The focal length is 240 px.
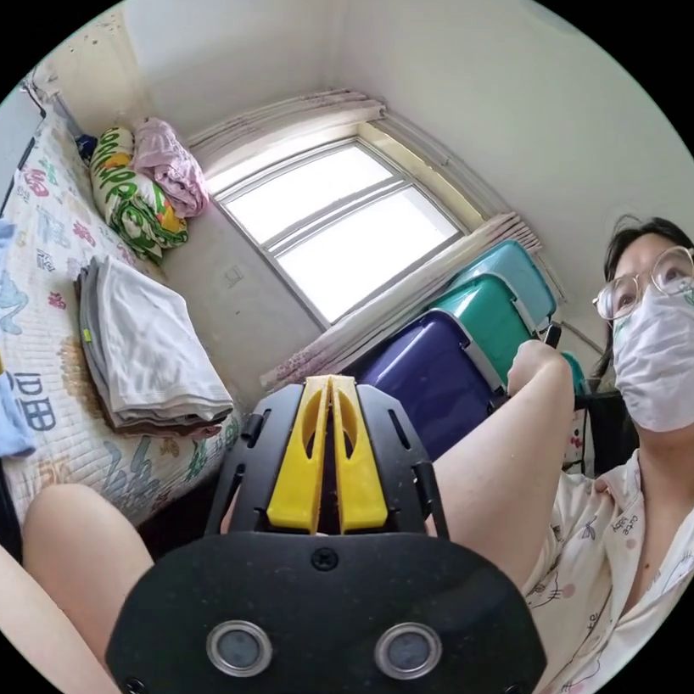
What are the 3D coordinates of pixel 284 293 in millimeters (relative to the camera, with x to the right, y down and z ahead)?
(-519, -453, 1959)

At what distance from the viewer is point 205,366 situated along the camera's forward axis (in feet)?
2.473

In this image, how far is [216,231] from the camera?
1950 millimetres

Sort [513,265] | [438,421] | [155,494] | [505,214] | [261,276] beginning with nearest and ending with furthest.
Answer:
[155,494]
[438,421]
[513,265]
[261,276]
[505,214]

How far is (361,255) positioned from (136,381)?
2377mm

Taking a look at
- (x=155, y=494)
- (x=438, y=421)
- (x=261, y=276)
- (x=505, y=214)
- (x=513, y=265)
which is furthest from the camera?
(x=505, y=214)

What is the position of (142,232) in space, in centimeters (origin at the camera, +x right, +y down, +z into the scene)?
(-162.5, -99.0, 139.1)

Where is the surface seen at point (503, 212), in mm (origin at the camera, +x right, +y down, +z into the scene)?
(2104, -1842, 2577)

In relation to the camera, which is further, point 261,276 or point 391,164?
point 391,164

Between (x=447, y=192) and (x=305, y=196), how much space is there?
1.893 m

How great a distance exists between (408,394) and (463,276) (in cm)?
120.0

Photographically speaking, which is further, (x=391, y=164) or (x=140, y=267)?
(x=391, y=164)

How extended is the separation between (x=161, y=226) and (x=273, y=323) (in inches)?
53.03

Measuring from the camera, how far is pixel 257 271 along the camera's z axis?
6.427ft

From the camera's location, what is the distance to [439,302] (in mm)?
1668

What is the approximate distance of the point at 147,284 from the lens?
2.252 ft

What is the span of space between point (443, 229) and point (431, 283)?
1474 millimetres

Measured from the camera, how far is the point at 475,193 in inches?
105.37

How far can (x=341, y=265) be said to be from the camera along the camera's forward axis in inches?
95.38

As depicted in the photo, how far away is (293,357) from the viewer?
1.580 meters

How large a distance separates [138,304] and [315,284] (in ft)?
6.007

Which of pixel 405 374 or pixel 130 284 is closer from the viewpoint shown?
pixel 130 284

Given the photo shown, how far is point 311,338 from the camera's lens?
1.913 meters
